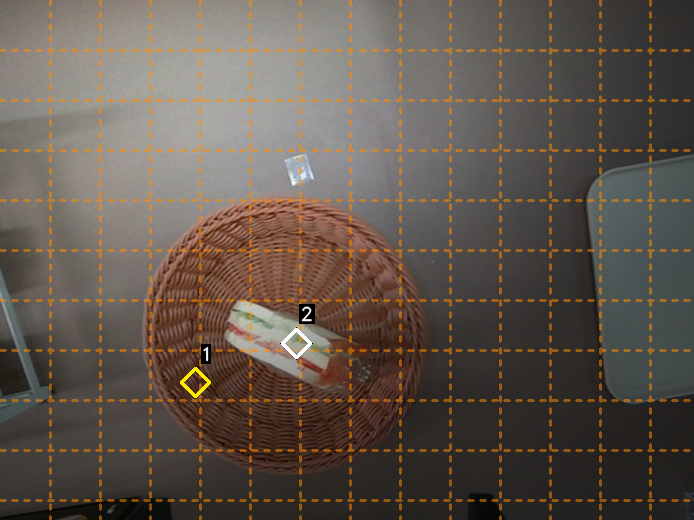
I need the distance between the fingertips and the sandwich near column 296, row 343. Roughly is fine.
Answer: About 0.32 metres
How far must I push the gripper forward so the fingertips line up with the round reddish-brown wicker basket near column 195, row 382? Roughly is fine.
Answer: About 0.39 metres
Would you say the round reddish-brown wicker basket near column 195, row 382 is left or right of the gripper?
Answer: Left
